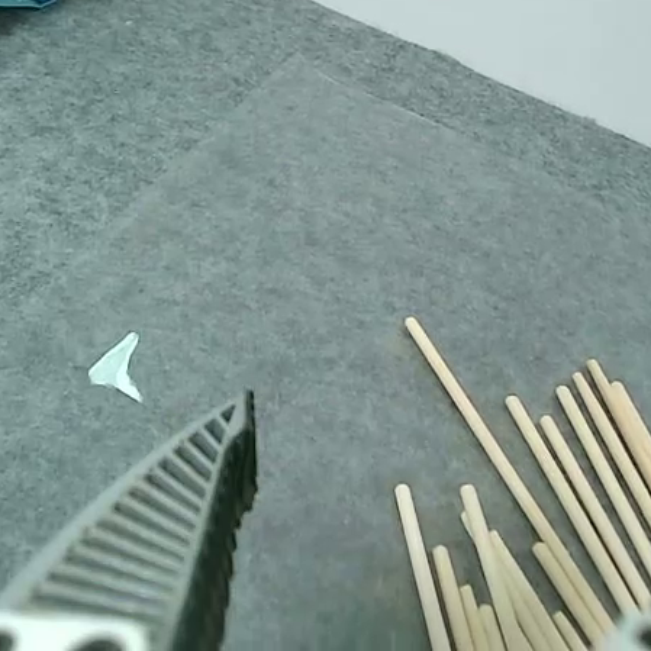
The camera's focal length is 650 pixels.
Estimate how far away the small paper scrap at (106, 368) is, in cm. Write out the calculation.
True span ≈ 1.5 cm
Edge pixels: (88, 369), (129, 367)
Span in the image = √((129 - 88)² + (369 - 367)²) = 41 px
Distance = focal length × true span / span in the image = 650 × 1.5 / 41 = 23.8 cm
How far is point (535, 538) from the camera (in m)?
0.243
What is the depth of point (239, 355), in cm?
26.4
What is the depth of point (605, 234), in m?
0.365
